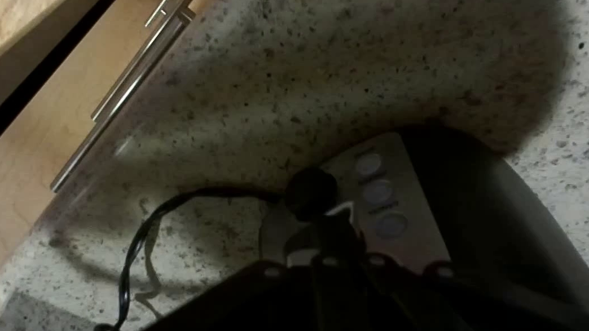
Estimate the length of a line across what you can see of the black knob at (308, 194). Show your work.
Physical size ≈ 2.8 cm
Opposite edges: (288, 208), (333, 177)
Size in pixels = √((333 − 288)² + (208 − 177)²) = 55 px
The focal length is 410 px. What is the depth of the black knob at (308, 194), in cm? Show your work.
Distance from the camera = focal length × physical size / size in pixels = 410 × 2.8 / 55 = 20.9 cm
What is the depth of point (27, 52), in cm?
61.0
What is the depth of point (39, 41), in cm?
64.1
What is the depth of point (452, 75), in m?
0.217
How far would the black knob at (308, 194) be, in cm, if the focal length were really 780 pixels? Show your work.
Distance from the camera = focal length × physical size / size in pixels = 780 × 2.8 / 55 = 39.7 cm
